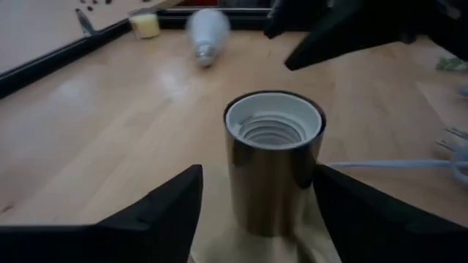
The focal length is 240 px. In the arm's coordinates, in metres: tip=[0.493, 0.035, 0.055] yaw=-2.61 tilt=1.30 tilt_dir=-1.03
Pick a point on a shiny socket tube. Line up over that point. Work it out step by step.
Shiny socket tube: pixel (274, 168)
Where the gripper would land: (256, 211)
Gap right in the picture ≈ 0.006 m
Gap up in the picture ≈ -0.009 m, after correcting for the viewing angle (in raw pixels, the point is above the landing spot)
Picture right, in the arm's axes = (cos(yaw), sin(yaw)) = (cos(-2.61), sin(-2.61)) = (-0.862, -0.507)
Picture up, in the arm's axes = (-sin(yaw), cos(yaw)) = (0.507, -0.862)
Move = gap right × picture right + gap up × picture up = 0.006 × (-0.862, -0.507) + (-0.009) × (0.507, -0.862) = (-0.010, 0.005) m
New position = tip + move = (0.493, 0.035) + (-0.010, 0.005) = (0.483, 0.040) m
Distance to move = √((-0.010)² + 0.005²) = 0.011 m
Lined up before the move (within 0.02 m)? 0.011 < 0.02, so yes
